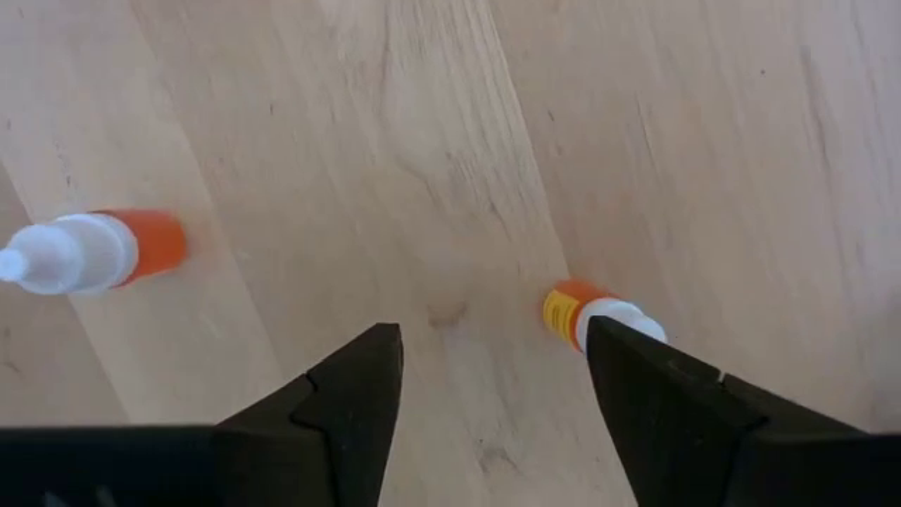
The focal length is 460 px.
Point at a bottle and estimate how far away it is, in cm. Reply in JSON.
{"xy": [82, 254], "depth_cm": 9.1}
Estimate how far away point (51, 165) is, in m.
0.12
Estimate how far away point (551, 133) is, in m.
0.14
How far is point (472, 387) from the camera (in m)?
0.14
